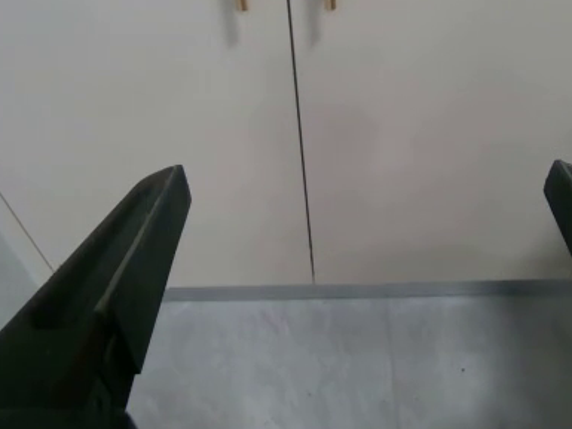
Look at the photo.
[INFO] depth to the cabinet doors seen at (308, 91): 523 millimetres.
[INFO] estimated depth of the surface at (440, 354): 775 millimetres.
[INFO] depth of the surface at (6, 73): 536 millimetres.
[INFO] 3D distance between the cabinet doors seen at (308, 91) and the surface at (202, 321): 496 millimetres.
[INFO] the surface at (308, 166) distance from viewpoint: 599 millimetres.
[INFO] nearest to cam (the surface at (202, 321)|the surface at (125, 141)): The surface at (125, 141).
